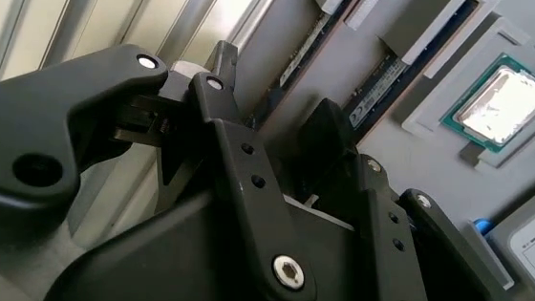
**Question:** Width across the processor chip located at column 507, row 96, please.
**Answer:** Somewhere near 3.6 centimeters.

